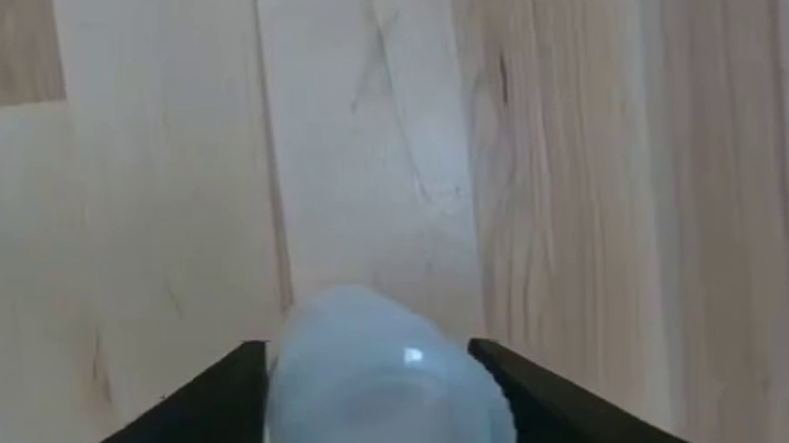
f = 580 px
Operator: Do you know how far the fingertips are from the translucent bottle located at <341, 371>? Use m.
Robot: 0.034
